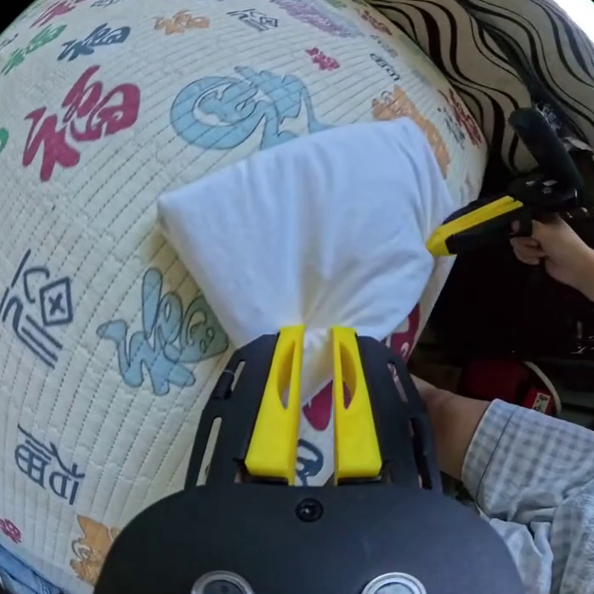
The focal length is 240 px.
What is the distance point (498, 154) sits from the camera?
1.434 feet

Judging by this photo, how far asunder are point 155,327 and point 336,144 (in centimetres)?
16.5

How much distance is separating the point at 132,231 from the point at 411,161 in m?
0.219

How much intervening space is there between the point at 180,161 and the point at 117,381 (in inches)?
5.50

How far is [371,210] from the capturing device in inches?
6.05

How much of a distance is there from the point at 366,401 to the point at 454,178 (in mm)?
360

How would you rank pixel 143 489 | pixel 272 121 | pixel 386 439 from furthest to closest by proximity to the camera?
pixel 272 121, pixel 143 489, pixel 386 439

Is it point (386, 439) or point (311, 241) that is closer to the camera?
point (386, 439)

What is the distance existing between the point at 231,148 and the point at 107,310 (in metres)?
0.130

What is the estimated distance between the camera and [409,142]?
0.182m

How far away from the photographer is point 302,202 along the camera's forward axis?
135mm

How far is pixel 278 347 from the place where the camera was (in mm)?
103

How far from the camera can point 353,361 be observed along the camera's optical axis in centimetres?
9.2

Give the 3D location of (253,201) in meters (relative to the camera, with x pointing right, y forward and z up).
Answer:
(-0.023, 0.122, 0.051)

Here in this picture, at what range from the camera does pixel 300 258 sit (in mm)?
134

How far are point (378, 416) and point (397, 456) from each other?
0.015m

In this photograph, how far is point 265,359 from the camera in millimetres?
95

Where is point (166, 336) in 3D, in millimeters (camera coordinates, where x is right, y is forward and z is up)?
(-78, 129, -21)

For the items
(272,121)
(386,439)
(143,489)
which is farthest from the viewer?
(272,121)

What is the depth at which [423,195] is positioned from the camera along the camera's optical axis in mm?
183

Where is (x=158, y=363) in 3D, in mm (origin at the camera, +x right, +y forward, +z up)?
(-83, 126, -37)

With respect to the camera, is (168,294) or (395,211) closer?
(168,294)

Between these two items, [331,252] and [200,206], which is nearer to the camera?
[200,206]
